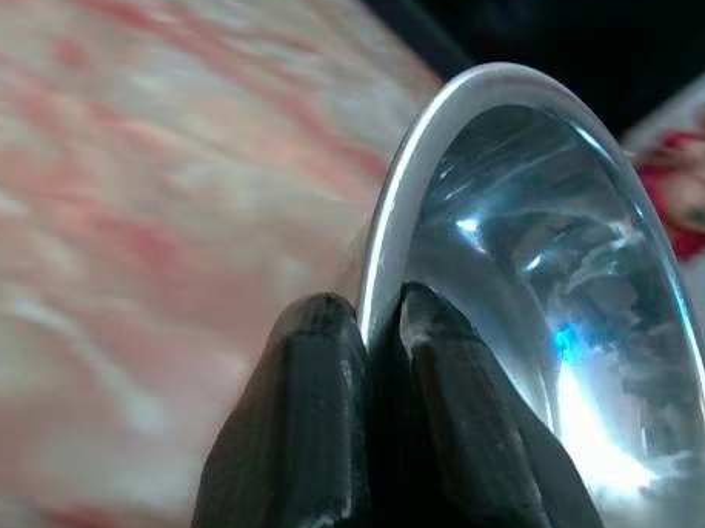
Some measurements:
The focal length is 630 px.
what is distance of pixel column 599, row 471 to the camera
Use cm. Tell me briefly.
Roughly 20.7 cm from the viewpoint.
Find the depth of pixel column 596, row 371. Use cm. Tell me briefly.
Somewhere near 21.1 cm.
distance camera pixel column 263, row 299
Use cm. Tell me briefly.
It's 31.6 cm away.
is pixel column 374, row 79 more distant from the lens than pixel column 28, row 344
yes
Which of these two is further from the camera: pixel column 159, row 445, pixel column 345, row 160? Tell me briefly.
Pixel column 345, row 160 is further away.
